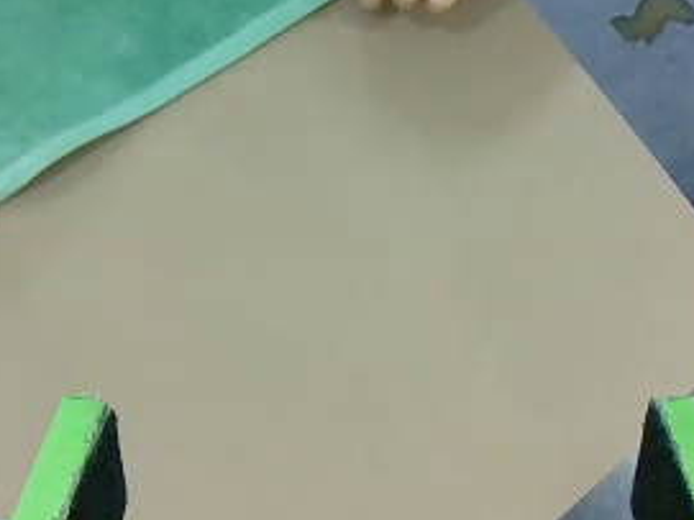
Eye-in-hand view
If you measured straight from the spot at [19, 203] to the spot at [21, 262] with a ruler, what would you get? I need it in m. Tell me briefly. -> Just about 0.04 metres.
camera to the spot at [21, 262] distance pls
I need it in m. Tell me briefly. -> Close to 0.64 metres.
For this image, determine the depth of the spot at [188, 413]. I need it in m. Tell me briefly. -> 0.64 metres, roughly.
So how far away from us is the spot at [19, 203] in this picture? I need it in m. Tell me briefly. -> 0.65 metres or so.
